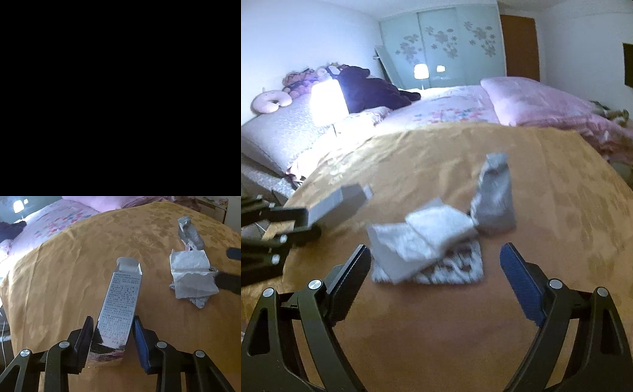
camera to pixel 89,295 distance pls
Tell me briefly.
About 6.8 inches.
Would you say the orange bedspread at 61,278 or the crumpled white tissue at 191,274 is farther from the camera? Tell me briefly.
Looks like the orange bedspread.
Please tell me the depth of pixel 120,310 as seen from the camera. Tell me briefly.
4.6 inches.
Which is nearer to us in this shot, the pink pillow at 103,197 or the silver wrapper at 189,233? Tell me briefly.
The silver wrapper is nearer the lens.
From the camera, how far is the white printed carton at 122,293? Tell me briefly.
5.0 inches.
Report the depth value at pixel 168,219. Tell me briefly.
I'd estimate 11.8 inches.
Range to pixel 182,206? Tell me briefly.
I'd estimate 14.3 inches.
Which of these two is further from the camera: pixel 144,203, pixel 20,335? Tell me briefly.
Pixel 144,203 is more distant.
